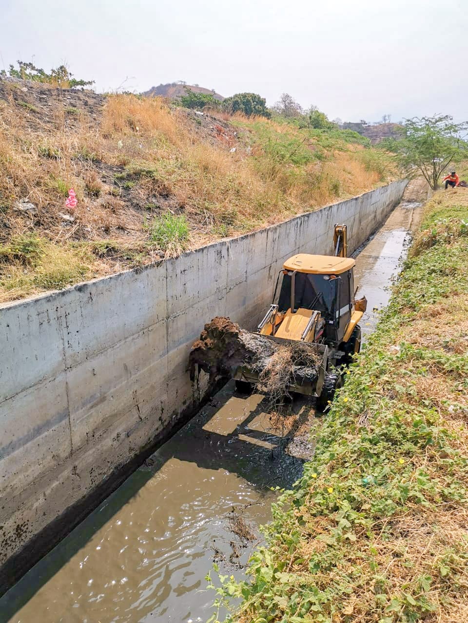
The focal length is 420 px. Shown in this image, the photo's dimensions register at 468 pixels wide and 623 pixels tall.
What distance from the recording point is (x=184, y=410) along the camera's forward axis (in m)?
7.20

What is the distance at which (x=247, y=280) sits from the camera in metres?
9.16

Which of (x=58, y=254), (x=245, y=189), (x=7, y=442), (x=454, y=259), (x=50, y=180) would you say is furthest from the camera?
(x=245, y=189)

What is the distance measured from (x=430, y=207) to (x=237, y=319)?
1637cm

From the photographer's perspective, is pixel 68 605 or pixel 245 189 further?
pixel 245 189

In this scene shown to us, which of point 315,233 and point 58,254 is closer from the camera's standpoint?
point 58,254

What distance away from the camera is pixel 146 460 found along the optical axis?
627 centimetres

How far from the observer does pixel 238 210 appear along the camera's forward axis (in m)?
10.1

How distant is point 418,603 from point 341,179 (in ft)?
69.5

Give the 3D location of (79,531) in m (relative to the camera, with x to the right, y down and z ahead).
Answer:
(-1.86, 2.65, 5.05)

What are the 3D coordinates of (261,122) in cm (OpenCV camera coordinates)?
(152, -1041, 2316)

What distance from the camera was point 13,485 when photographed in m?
4.28

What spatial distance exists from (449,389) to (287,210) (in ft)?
28.9

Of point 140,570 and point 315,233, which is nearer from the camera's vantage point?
point 140,570

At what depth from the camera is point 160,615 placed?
13.8ft

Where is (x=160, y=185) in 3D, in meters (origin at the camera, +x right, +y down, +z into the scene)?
(-1.60, -2.74, 9.12)

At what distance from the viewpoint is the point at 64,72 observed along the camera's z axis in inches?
521

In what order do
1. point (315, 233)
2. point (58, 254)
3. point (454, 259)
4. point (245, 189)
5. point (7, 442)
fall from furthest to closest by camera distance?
1. point (315, 233)
2. point (245, 189)
3. point (454, 259)
4. point (58, 254)
5. point (7, 442)

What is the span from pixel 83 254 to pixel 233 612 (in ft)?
15.1

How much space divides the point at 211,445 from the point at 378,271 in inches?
510

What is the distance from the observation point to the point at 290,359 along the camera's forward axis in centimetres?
636

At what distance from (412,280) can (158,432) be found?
20.1 feet

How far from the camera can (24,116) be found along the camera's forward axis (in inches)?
371
